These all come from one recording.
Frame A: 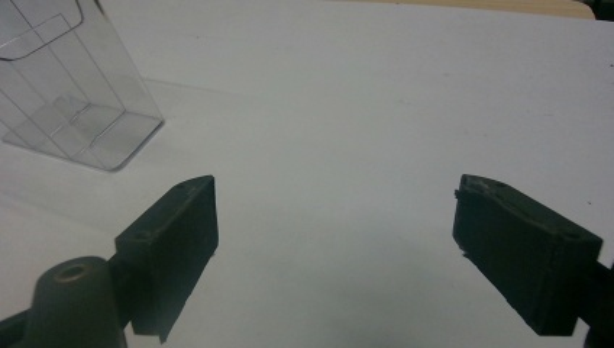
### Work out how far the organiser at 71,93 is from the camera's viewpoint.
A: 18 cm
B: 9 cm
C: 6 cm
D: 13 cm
A

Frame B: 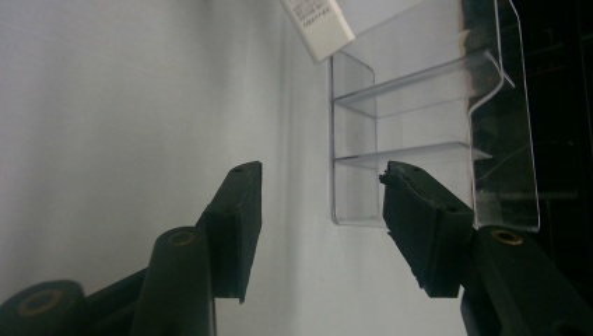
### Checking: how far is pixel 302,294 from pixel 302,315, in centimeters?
1 cm

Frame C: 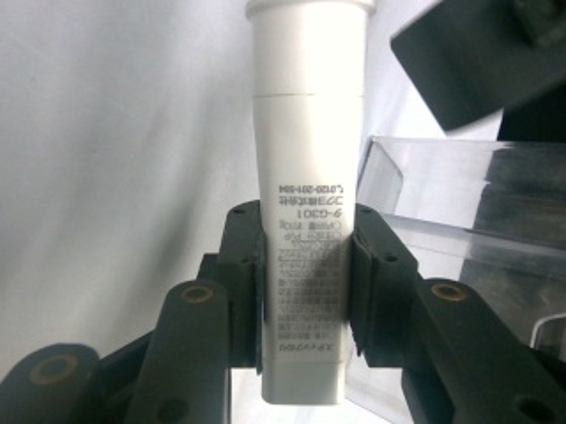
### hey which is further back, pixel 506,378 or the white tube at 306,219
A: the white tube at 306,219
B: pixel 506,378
A

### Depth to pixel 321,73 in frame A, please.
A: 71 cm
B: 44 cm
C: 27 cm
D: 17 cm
C

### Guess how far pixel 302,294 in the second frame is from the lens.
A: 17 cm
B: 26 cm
A

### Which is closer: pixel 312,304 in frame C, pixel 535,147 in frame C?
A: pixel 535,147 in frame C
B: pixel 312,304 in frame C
B

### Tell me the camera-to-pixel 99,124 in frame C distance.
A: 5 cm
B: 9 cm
B

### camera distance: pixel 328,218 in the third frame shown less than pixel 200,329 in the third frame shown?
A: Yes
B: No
B

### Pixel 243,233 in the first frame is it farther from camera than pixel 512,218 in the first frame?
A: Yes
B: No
A

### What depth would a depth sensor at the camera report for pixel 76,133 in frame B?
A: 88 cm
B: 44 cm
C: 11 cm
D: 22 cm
C

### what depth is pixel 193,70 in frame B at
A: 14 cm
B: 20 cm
A

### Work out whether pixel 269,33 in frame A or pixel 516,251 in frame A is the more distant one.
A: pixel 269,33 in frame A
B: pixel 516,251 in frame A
A

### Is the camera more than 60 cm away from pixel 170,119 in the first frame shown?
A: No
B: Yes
A

